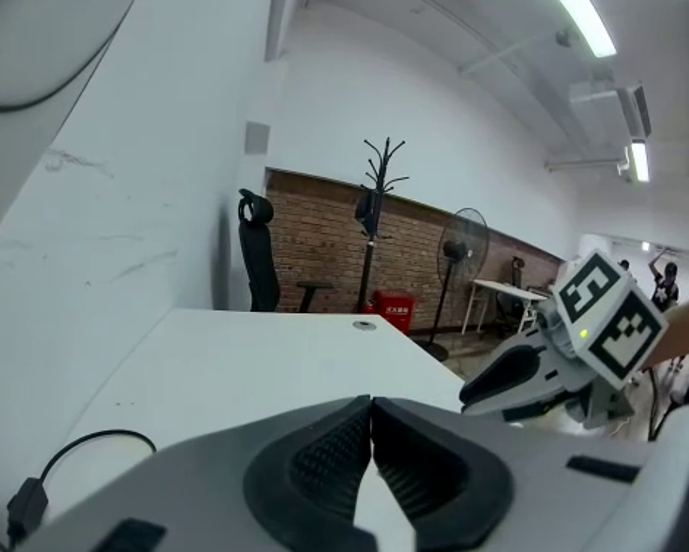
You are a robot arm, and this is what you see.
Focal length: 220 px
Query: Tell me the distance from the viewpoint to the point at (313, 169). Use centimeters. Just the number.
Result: 168.8
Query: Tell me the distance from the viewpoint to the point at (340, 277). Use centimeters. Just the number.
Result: 209.7
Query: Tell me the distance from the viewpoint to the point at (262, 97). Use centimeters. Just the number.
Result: 126.1
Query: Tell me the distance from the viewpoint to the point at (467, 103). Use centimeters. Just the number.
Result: 196.1
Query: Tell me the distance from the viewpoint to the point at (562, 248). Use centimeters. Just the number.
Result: 323.8
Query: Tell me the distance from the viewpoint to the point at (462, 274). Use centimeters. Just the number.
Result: 204.3
